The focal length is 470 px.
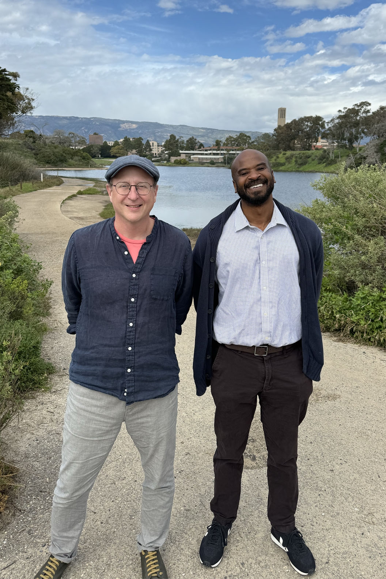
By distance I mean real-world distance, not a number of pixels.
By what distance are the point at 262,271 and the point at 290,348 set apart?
1.43 feet

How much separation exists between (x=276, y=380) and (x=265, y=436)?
405 millimetres

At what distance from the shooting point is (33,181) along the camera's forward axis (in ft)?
127

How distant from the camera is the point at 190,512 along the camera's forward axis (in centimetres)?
298

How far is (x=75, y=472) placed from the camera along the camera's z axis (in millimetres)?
2188

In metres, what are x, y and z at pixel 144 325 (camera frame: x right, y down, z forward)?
(-0.23, 0.17, 2.17)

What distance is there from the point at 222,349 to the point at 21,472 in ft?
6.03

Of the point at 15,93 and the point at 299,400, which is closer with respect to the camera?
the point at 299,400

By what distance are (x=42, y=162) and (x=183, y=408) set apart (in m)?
70.0

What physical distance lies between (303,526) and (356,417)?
61.8 inches

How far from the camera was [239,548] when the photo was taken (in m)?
2.67

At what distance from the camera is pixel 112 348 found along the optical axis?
84.4 inches

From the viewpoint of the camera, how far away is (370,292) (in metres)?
6.02

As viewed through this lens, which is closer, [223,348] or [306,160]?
[223,348]

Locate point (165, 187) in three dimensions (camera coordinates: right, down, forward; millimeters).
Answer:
(-2706, -10017, 45938)

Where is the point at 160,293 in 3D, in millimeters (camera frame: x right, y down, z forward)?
(-153, 18, 2188)

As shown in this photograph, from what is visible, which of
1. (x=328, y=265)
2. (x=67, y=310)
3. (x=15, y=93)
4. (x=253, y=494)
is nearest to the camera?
(x=67, y=310)

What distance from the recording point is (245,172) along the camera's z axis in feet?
7.81

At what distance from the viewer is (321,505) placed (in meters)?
3.05

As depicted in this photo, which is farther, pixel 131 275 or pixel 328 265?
pixel 328 265

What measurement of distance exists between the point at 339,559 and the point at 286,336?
131 cm

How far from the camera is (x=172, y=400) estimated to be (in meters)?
2.32

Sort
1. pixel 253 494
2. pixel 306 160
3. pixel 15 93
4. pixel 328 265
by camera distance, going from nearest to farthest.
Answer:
pixel 253 494
pixel 328 265
pixel 15 93
pixel 306 160
